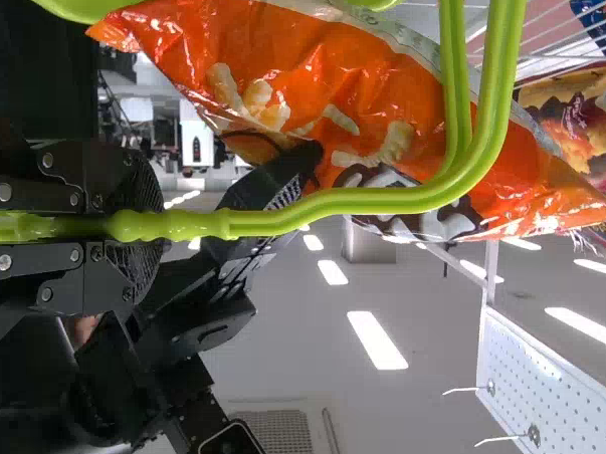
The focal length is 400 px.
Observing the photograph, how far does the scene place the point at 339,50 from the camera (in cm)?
14.8

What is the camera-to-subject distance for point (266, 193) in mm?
179

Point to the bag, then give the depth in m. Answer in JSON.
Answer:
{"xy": [350, 109], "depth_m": 0.159}

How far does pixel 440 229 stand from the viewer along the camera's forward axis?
0.169m

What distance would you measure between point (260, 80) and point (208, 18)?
0.096 feet

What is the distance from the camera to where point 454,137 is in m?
0.137

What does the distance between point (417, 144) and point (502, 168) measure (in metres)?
0.033

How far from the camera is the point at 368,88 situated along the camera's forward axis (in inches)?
6.00

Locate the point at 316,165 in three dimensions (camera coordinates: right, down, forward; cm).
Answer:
(0.6, -2.8, 17.7)

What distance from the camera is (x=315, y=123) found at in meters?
0.166

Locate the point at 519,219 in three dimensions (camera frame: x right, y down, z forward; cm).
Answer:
(8.7, -0.3, 15.9)

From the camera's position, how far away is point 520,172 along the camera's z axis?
0.492ft

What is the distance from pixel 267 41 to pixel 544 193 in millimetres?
120

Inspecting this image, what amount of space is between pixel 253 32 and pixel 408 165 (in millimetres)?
78

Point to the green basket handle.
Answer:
(380, 199)

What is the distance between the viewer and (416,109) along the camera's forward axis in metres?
0.150
